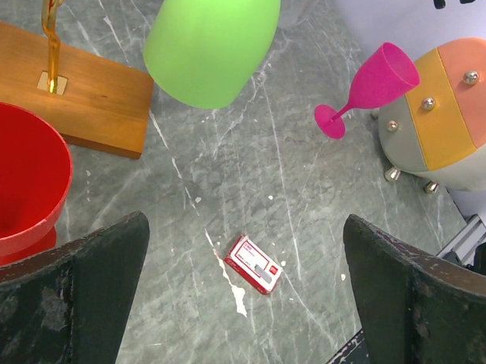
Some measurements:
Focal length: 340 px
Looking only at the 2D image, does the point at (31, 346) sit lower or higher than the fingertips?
Lower.
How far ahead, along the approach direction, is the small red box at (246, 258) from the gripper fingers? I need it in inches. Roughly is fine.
~4 inches.
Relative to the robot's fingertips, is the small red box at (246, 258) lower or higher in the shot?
Lower.
